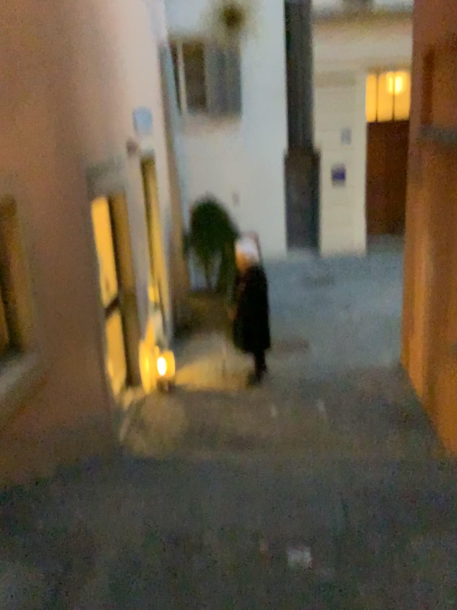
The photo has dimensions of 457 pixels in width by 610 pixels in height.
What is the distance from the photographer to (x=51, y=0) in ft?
13.5

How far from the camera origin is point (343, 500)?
2933 millimetres

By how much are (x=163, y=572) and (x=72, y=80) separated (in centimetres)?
349

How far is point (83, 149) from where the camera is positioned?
4.71 meters

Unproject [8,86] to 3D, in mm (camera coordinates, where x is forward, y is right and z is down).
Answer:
(3345, -1209, -1203)

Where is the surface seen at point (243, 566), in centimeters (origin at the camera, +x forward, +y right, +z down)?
(250, 6, 106)

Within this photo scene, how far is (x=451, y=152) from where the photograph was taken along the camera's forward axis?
4578 mm

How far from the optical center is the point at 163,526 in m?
2.79

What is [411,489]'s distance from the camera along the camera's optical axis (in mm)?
2964

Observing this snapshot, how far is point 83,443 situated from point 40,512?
1531 mm

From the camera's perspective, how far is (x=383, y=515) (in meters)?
2.79

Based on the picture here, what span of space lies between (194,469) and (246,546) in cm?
82

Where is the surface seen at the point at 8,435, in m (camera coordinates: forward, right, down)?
(3.23, -1.16, 0.69)

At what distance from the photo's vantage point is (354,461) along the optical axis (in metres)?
3.40

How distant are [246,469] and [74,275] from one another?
1.97 m

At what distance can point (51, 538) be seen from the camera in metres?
2.74
